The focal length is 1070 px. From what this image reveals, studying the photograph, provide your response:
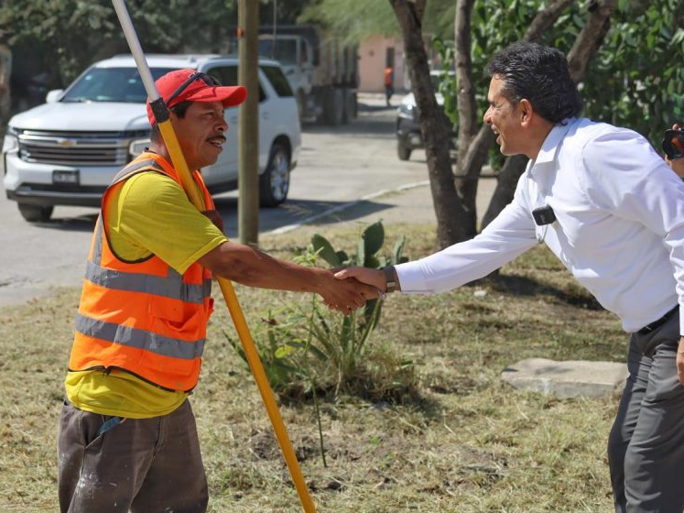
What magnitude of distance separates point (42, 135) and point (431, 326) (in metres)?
6.25

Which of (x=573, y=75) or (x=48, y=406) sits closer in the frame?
(x=48, y=406)

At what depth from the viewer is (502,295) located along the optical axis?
349 inches

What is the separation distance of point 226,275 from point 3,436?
8.47 feet

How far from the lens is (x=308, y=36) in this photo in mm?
31334

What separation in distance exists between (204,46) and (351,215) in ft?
64.0

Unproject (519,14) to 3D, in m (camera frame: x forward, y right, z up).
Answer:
(10.50, 1.74, 2.37)

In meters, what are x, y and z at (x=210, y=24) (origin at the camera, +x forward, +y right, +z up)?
(31.30, -3.85, 6.77)

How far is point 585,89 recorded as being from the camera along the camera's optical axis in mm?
12656

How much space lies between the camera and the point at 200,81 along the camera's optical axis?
350 cm

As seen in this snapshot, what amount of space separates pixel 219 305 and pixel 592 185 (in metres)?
5.33

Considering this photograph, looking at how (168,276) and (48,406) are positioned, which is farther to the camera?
(48,406)

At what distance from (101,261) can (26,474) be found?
199 centimetres

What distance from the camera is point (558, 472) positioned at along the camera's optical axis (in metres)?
4.98

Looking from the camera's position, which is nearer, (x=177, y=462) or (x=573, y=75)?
(x=177, y=462)

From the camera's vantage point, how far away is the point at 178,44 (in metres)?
29.6

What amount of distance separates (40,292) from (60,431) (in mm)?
5727

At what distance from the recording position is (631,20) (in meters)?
12.4

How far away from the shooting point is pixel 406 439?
17.8ft

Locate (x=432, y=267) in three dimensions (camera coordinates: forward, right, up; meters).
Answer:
(3.88, 0.33, -0.04)

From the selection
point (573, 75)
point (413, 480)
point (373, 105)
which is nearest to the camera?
point (413, 480)

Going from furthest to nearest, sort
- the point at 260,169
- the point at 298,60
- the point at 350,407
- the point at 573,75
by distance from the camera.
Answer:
the point at 298,60, the point at 260,169, the point at 573,75, the point at 350,407

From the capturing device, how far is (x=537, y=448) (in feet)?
17.3
